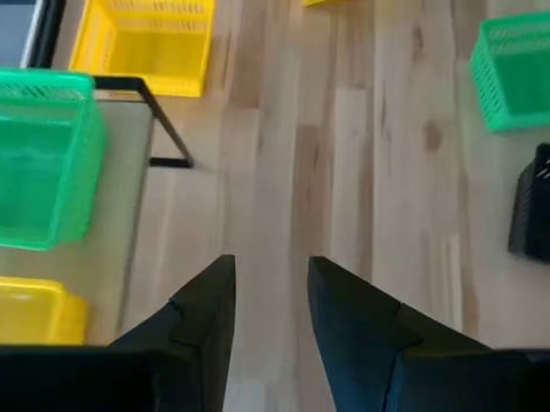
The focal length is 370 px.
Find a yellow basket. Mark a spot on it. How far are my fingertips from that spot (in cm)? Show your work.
Where the fingertips would meet: pixel (278, 274), depth: about 11.0 cm
Yellow basket: pixel (143, 39), depth: about 47.8 cm
Forward = object depth - fingertip depth = 47.8 - 11.0 = 36.8 cm
Right of the fingertips: about -14.0 cm
Down from the fingertips: about -23.9 cm
Total distance = sqrt(forward^2 + right^2 + down^2) = sqrt(36.8^2 + (-14.0)^2 + (-23.9)^2) = 46.1 cm
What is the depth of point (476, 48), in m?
0.41
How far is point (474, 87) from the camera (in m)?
0.42
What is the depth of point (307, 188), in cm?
41.4
